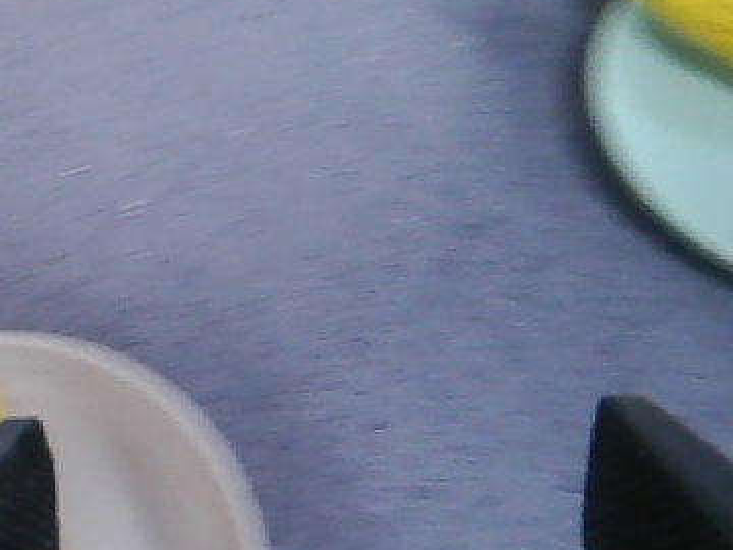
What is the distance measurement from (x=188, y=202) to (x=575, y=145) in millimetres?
147

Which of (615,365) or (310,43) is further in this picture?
(310,43)

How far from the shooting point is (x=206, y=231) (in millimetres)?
368

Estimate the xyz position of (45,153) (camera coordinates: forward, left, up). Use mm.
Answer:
(399, 128, 48)

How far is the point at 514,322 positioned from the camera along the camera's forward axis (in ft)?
1.117

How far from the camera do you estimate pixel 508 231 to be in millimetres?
360

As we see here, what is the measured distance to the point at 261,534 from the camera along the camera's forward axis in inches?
11.91

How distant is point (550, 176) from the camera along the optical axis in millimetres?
375

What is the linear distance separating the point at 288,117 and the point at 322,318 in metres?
0.095

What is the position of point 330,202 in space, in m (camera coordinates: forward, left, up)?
(0.368, 0.013, 0.026)

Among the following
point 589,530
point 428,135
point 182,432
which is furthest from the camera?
point 428,135

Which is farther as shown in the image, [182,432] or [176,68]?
[176,68]

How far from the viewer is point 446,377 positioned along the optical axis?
33.0cm

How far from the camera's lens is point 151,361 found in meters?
0.337

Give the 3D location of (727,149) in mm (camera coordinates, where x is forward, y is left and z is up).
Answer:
(376, -131, 46)

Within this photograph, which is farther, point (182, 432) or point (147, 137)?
point (147, 137)

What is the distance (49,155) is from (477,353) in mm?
189

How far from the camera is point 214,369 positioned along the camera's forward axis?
334mm

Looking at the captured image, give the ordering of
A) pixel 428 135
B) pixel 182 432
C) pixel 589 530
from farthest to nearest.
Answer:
1. pixel 428 135
2. pixel 182 432
3. pixel 589 530

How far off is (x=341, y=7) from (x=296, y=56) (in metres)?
0.036

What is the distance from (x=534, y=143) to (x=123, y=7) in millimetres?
196

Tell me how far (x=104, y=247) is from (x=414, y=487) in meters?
0.144

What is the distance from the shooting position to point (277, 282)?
35.1 cm
